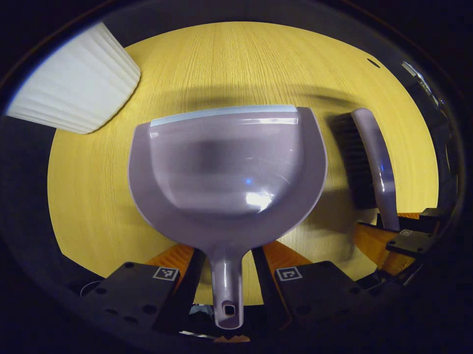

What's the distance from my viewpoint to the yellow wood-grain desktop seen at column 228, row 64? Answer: 18.1 cm.
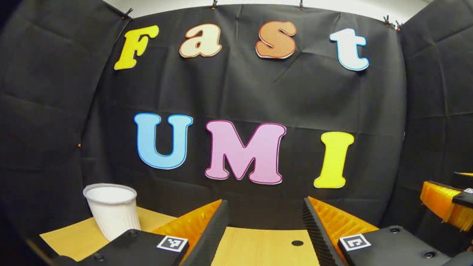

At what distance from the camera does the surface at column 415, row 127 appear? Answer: 57.4 cm.
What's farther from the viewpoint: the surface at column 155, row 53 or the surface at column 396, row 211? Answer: The surface at column 155, row 53.
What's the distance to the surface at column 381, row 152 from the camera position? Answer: 67.2 cm.
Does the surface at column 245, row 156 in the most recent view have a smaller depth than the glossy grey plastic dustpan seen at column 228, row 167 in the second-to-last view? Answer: Nope.
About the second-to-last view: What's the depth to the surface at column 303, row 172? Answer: 14.1 cm.
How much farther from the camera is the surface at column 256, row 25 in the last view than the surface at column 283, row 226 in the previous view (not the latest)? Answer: 71.1 cm.
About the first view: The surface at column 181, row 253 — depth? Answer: 10.3 cm.
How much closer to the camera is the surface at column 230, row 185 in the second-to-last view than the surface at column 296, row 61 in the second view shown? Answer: 62.2 cm.
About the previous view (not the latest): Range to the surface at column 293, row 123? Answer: 14.6 cm.
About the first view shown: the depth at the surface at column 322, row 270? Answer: 6.7 cm.
